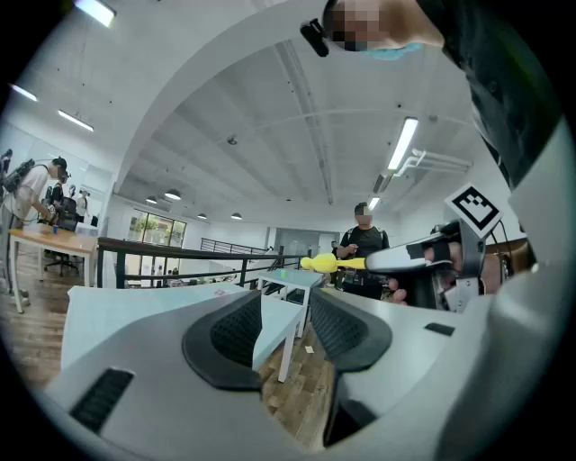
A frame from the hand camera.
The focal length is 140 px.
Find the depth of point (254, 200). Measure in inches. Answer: Its depth is about 258 inches.
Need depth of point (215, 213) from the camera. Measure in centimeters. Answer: 661 centimeters, roughly.
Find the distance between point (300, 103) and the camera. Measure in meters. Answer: Looks like 1.72 meters.
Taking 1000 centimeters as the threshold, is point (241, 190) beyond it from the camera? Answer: No.
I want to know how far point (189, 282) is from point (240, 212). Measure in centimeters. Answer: They're about 422 centimeters apart.
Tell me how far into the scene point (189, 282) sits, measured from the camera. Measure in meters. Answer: Depth: 5.35 meters.
